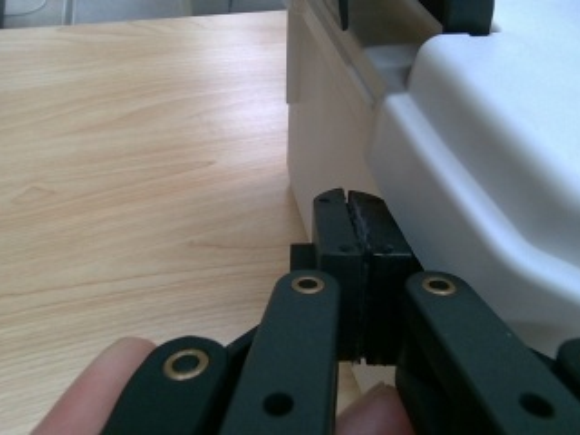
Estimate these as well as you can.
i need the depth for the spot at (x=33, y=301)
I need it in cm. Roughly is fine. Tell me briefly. Somewhere near 19 centimetres.
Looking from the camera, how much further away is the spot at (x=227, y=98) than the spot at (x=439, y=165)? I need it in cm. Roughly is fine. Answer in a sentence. That's about 21 centimetres.
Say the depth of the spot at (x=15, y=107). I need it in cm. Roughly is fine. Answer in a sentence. The camera is 27 centimetres from the spot at (x=15, y=107).
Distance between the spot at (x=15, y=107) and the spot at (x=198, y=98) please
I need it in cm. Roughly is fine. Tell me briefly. Just about 12 centimetres.
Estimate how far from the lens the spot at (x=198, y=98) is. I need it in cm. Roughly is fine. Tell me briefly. Looks like 29 centimetres.
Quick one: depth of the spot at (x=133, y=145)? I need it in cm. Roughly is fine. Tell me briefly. Estimated at 26 centimetres.
